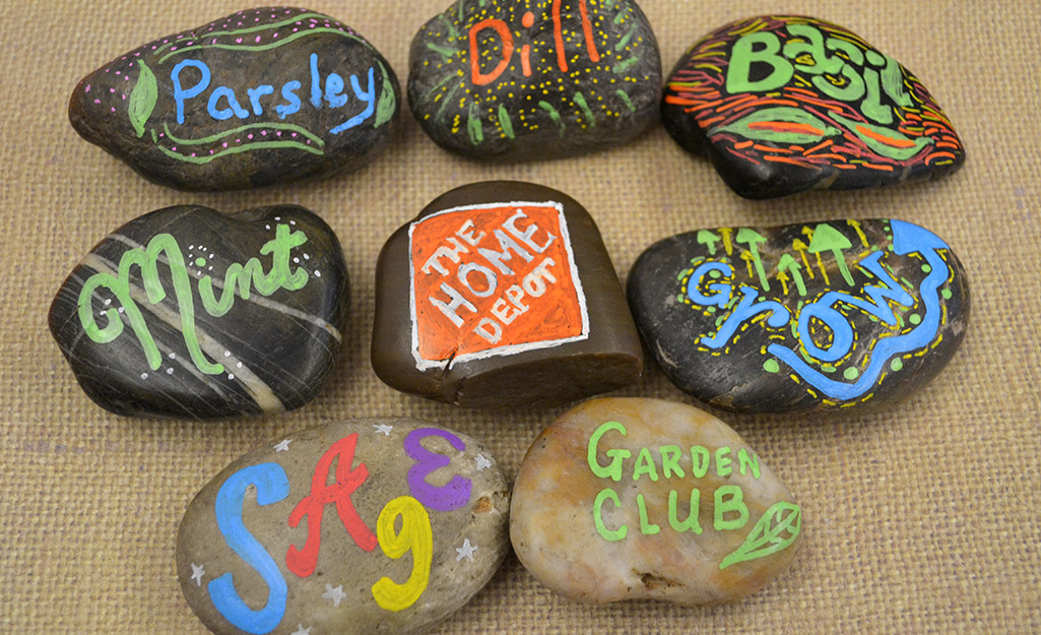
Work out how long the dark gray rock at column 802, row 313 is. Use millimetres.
about 106 millimetres

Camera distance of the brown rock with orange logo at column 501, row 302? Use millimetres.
about 316 millimetres

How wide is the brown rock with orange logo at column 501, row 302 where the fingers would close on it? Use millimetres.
about 80 millimetres

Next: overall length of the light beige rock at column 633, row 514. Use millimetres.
about 85 millimetres

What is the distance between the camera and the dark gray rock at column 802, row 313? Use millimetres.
about 324 millimetres

